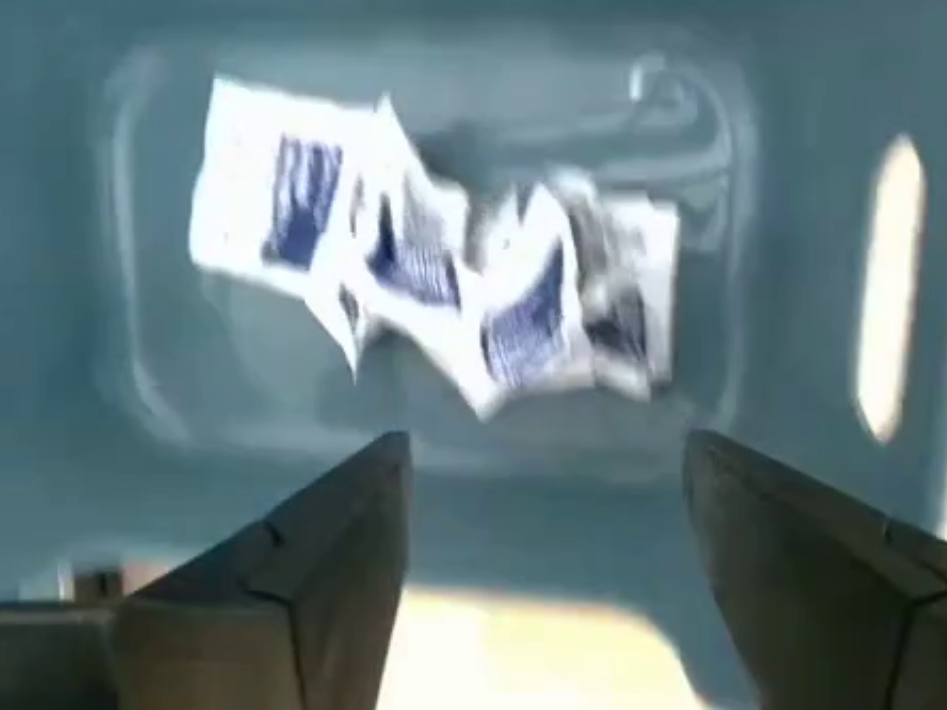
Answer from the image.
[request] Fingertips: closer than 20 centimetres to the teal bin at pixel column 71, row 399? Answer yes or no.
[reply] Yes.
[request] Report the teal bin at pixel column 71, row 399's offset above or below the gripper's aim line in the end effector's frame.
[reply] Down by 2.7 centimetres.
